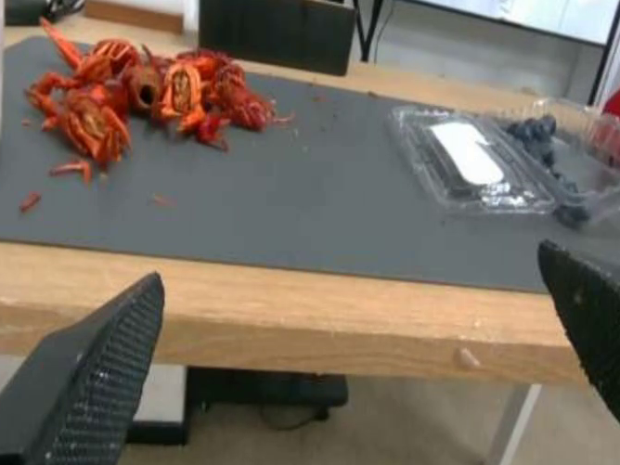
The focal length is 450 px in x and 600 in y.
- shallower of the spot at column 20, row 234 and the spot at column 48, row 383: the spot at column 48, row 383
- depth at the spot at column 209, row 381: 119.1 centimeters
- closest between the spot at column 438, row 101 and the spot at column 479, row 11: the spot at column 438, row 101
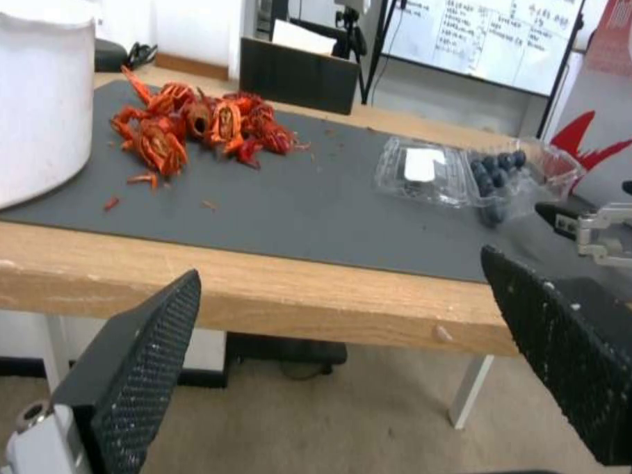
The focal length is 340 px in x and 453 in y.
- shallower of the spot at column 205, row 418 and the spot at column 395, row 128: the spot at column 395, row 128
- depth at the spot at column 62, row 245: 20.8 centimeters
- closest between the spot at column 503, row 9 and the spot at column 420, row 360: the spot at column 420, row 360
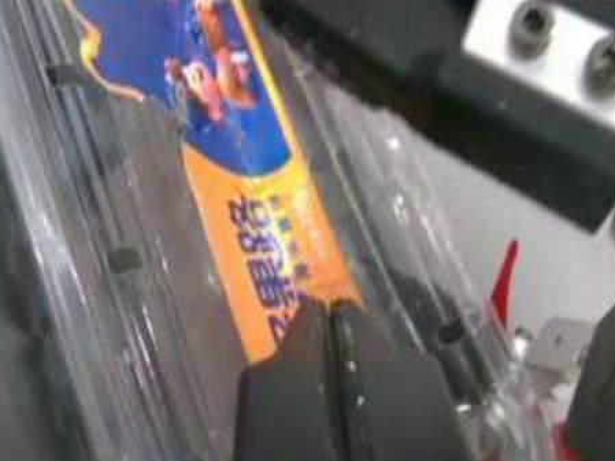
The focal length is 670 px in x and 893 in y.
- shallower of the spot at column 249, row 85 and the spot at column 559, row 387: the spot at column 249, row 85
- depth at the spot at column 165, row 167: 14.2 centimeters
- closest between the spot at column 133, row 97 and the spot at column 489, row 0: the spot at column 489, row 0
